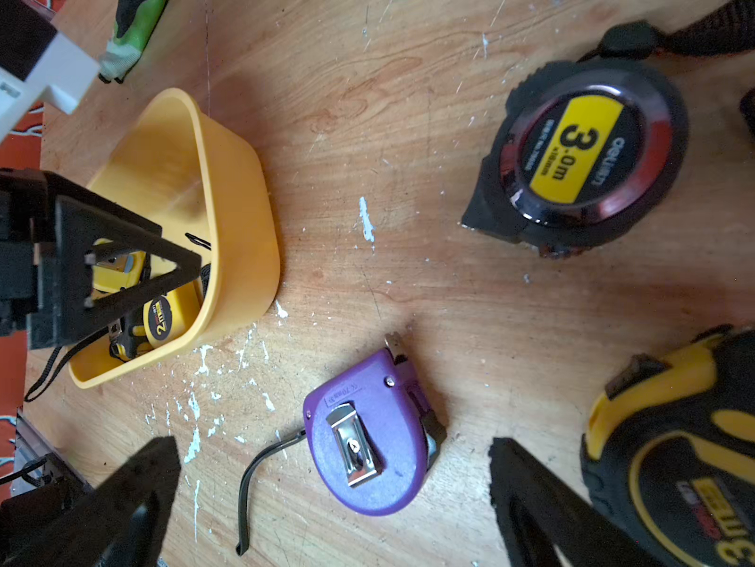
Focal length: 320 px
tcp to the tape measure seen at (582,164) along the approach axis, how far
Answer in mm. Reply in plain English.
51 mm in the pointing direction.
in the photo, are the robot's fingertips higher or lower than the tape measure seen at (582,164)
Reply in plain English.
The robot's fingertips are lower in the photo.
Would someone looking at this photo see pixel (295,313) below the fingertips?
No.
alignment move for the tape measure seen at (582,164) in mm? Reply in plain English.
That's 82 mm to the right and 72 mm up.
